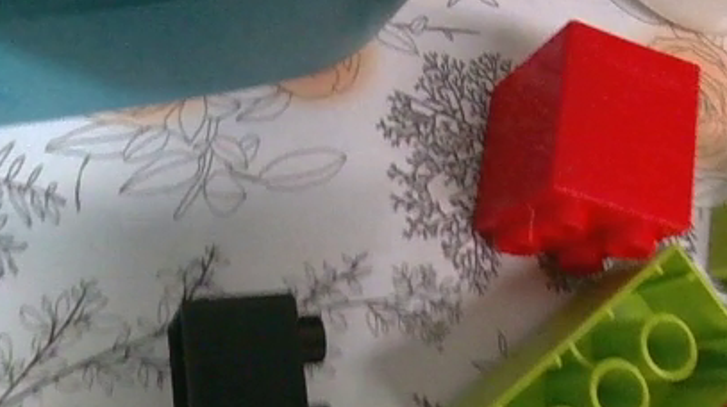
[request] Which direction, left or right, is a sideways-moving arm going if it passes over the lime brick at (597,398) before the black brick at (245,390)?
[reply] Left
[request] A person stands in front of the camera, facing it. Which of their hands, right or left, is nearer to the black brick at (245,390)?
[reply] Right
[request] After turning the picture upside down, would the red brick at (588,143) end up nearer the bottom edge than the black brick at (245,390)?
[reply] Yes
[request] Does dragging the red brick at (588,143) rightward take it away from the middle of the image?
[reply] Yes
